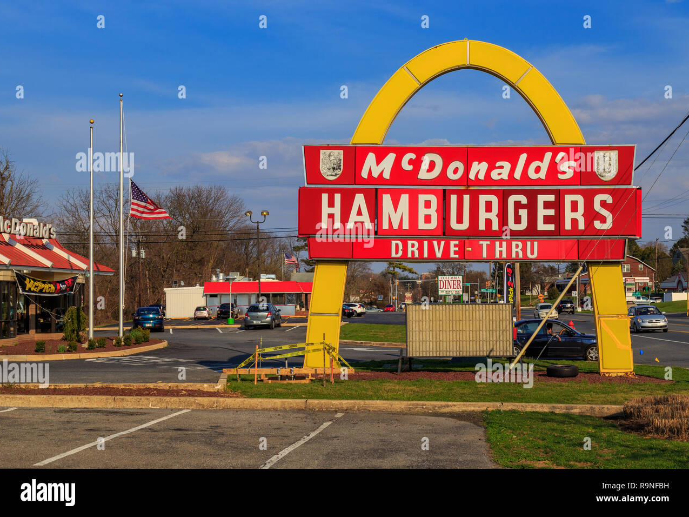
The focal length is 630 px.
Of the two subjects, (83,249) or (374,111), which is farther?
(83,249)

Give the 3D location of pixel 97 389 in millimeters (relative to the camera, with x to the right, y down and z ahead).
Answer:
(-5590, 2967, 14167)

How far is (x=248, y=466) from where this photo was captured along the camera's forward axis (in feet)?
26.3

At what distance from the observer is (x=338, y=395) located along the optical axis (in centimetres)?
1352

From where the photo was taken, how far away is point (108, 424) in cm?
1081

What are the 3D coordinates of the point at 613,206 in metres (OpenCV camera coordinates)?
(7.11, -1.38, 16.53)

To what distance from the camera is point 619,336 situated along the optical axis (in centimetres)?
1662

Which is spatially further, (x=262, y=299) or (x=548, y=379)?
(x=262, y=299)

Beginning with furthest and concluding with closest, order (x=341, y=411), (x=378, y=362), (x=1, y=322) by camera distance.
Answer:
(x=1, y=322), (x=378, y=362), (x=341, y=411)

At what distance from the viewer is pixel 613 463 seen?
25.6ft

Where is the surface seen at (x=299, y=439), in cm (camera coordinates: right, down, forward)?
(-70, 283, 978)

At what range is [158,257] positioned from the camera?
75.7 metres

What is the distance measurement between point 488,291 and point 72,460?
46.1 m

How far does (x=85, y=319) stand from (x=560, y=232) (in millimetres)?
23292

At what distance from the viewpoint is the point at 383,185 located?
650 inches

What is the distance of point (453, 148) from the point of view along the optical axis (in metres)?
16.5

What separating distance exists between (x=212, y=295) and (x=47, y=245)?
115 ft

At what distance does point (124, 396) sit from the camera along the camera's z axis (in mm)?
13143

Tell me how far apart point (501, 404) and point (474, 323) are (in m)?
4.25

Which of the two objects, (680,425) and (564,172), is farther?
(564,172)

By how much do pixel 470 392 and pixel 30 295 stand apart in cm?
2345

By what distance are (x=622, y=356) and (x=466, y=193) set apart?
236 inches

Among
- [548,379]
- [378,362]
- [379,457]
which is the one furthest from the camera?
[378,362]
